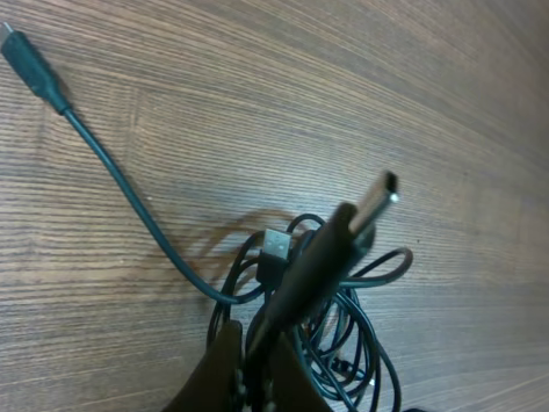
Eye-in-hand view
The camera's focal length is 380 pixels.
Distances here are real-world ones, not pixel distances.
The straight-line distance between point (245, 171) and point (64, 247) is 4.0in.
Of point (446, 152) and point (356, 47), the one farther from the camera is point (446, 152).
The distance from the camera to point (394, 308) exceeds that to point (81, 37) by 5.5in.
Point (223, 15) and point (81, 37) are 3.1in apart.
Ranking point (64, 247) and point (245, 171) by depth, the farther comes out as point (245, 171).
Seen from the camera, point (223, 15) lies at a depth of 8.2in.
